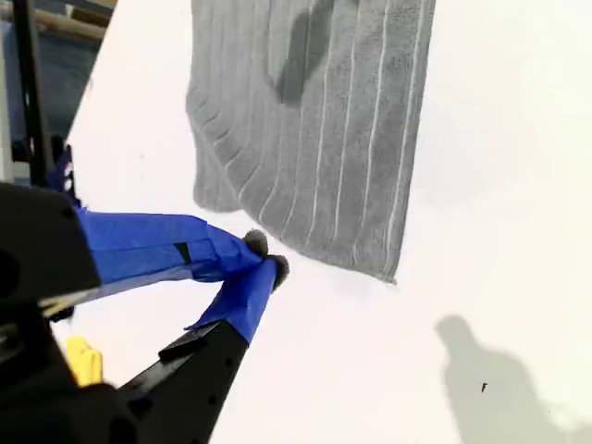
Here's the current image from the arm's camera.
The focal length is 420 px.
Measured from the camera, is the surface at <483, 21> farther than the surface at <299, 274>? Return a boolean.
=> false
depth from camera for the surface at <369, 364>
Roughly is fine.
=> 27 cm
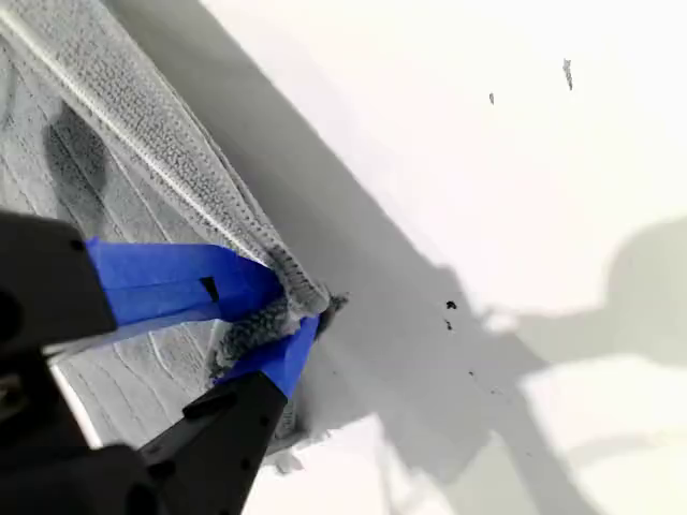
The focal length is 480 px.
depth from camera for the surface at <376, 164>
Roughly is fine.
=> 16 cm
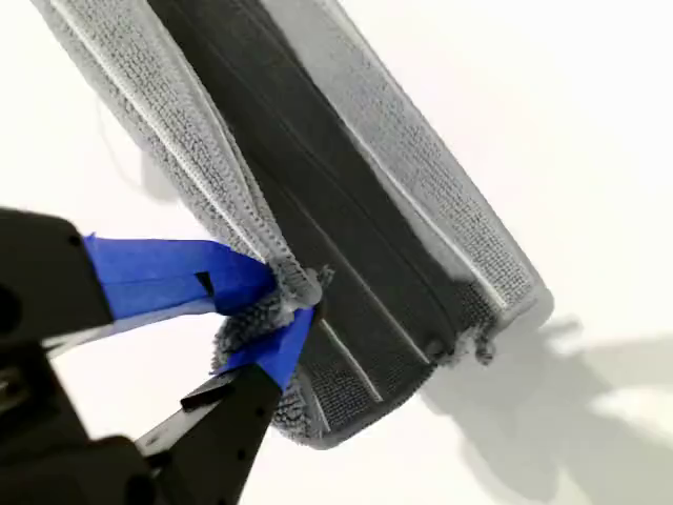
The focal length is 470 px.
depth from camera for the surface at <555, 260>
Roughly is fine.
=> 17 cm
